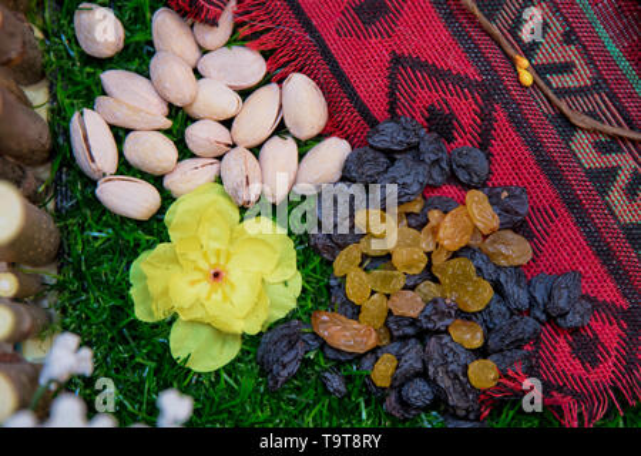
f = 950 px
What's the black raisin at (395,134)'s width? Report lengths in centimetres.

Around 0.9 centimetres.

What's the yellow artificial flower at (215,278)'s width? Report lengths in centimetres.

Around 4.6 centimetres.

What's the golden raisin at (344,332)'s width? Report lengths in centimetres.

Around 0.9 centimetres.

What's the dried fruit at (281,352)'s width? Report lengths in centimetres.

Around 1.2 centimetres.

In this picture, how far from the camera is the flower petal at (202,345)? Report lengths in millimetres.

Around 266 millimetres.

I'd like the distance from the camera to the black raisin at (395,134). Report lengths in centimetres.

Around 26.9 centimetres.

